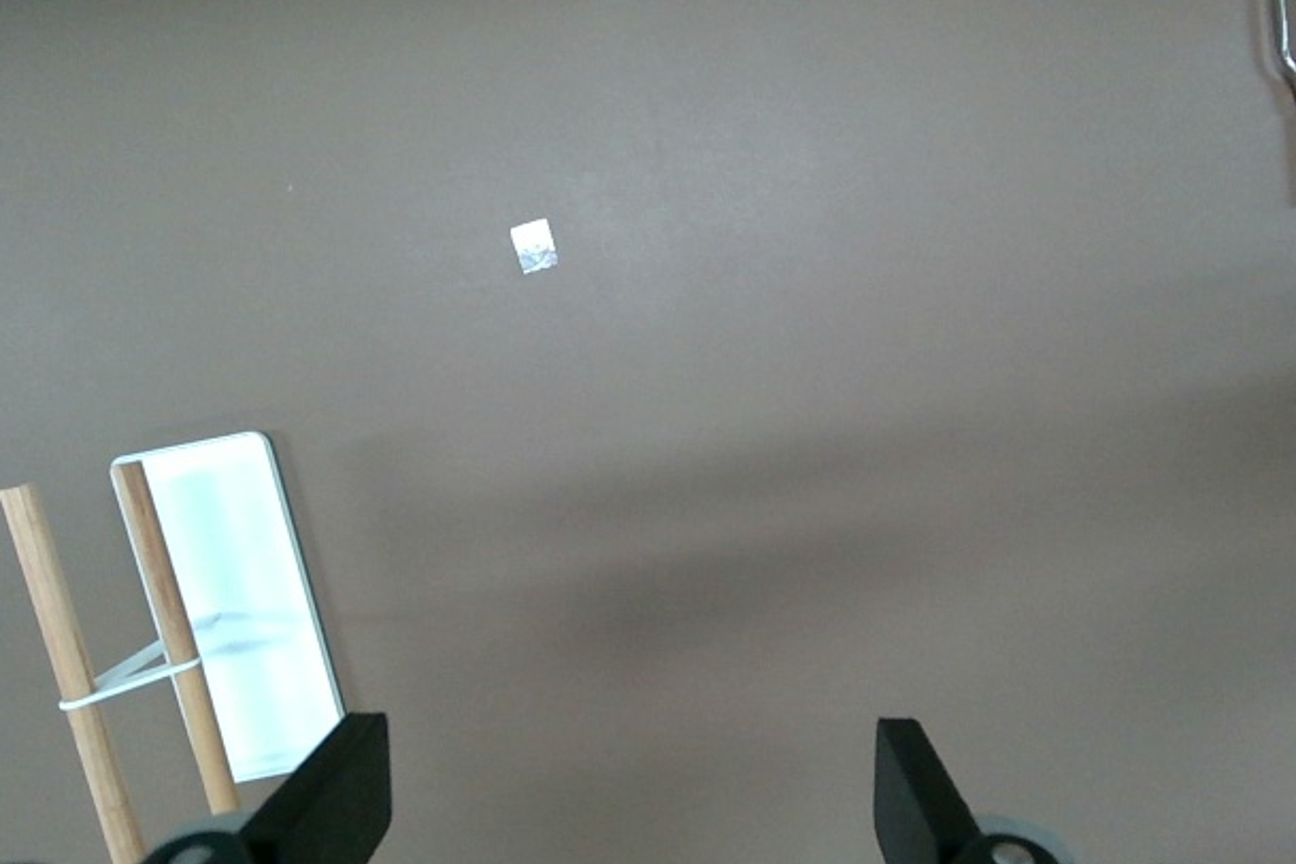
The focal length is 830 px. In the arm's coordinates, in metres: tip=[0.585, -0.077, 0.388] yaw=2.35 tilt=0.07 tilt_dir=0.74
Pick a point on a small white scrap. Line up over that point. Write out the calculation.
Small white scrap: at (535, 245)
Spot straight below the gripper: (674, 421)
Offset right in the image ≈ -0.088 m
Offset up in the image ≈ 0.117 m
Image right, in the arm's axes = (cos(yaw), sin(yaw)) = (cos(2.35), sin(2.35)) = (-0.703, 0.711)
Image up, in the arm's axes = (-sin(yaw), cos(yaw)) = (-0.711, -0.703)
Move = offset right · image right + offset up · image up = -0.088 · (-0.703, 0.711) + 0.117 · (-0.711, -0.703) = (-0.021, -0.145) m
New position = tip + move = (0.585, -0.077) + (-0.021, -0.145) = (0.564, -0.222) m
Distance to move = √((-0.021)² + (-0.145)²) = 0.147 m
Lined up before the move (within 0.02 m)? 0.147 ≥ 0.02, so no
